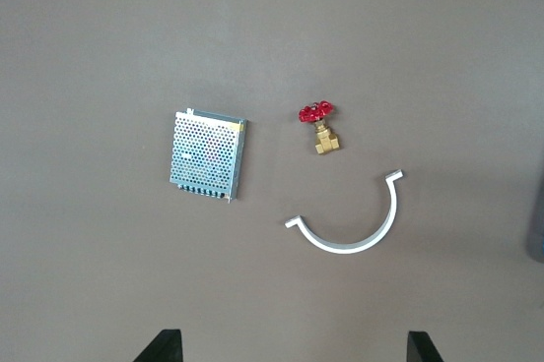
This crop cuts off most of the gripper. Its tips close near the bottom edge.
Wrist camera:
gripper lateral delta to the red-handled brass valve seen at <327, 142> (centimeters; use signs: + is left)	-2
the red-handled brass valve seen at <327, 142> vert. offset from the gripper axis, wrist cam (centimeters; positive means up)	12
